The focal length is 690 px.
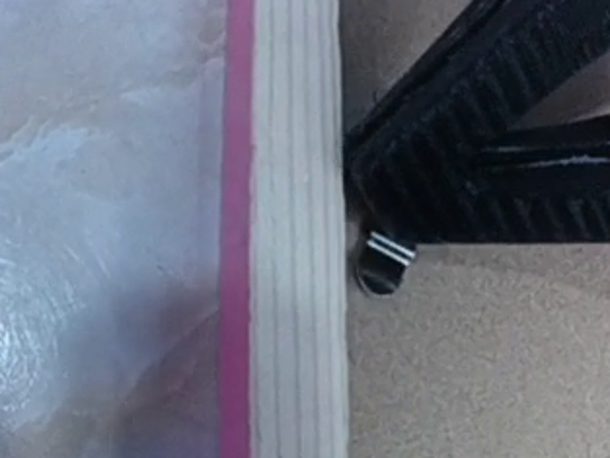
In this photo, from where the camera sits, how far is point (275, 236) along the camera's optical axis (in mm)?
95

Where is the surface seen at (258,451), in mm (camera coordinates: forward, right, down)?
(89, -6, 30)

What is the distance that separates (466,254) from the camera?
0.391ft

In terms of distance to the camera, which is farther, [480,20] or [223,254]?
[223,254]

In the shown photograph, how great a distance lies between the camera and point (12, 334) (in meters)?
0.098

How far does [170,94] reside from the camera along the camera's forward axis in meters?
0.114

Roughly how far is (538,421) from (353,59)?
74mm

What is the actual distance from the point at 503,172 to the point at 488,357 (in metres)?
0.040

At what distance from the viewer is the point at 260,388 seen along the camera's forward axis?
0.090 m

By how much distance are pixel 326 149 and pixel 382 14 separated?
0.040 metres

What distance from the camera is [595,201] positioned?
3.41 inches

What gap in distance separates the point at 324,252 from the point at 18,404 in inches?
2.03

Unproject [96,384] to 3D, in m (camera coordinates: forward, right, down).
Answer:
(0.100, -0.032, 0.024)

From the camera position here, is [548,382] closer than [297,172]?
No

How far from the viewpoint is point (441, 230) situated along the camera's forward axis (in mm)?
96

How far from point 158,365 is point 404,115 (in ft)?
0.173

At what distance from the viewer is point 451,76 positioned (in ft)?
0.275

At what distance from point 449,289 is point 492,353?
14mm

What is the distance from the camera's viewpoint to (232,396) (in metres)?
0.098

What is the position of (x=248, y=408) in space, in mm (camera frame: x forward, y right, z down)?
(90, -7, 24)
